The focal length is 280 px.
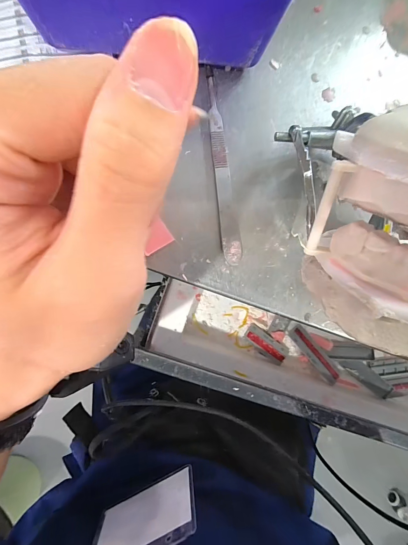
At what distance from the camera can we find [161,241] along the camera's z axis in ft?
0.597

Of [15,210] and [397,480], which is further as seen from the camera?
[397,480]

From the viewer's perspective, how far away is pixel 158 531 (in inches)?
9.65

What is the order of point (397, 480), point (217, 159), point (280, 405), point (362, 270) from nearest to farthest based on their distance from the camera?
point (362, 270) → point (217, 159) → point (280, 405) → point (397, 480)

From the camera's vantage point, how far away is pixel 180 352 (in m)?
0.317

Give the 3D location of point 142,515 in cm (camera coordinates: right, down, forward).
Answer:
(-6.0, 23.6, 27.2)

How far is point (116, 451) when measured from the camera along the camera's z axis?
1.035ft

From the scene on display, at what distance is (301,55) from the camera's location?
194 mm

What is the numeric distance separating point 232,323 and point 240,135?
9.31 inches

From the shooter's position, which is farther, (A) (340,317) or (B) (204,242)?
(B) (204,242)

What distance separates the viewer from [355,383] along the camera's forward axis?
38.6cm

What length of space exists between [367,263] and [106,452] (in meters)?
0.338

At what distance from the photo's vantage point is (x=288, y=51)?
0.193 m

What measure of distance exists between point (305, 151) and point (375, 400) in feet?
1.211

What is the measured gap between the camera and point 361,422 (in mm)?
294

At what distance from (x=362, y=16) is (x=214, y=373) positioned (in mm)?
311

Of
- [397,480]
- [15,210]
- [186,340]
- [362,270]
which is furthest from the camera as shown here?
[397,480]

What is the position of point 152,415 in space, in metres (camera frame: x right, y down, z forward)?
(-0.062, 0.171, 0.335)

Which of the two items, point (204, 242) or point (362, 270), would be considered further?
point (204, 242)

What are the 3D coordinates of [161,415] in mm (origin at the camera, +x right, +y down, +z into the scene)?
(-51, 172, 336)

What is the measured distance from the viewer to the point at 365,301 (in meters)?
0.115

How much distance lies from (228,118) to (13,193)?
16.0 centimetres

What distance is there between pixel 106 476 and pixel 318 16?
46.0cm
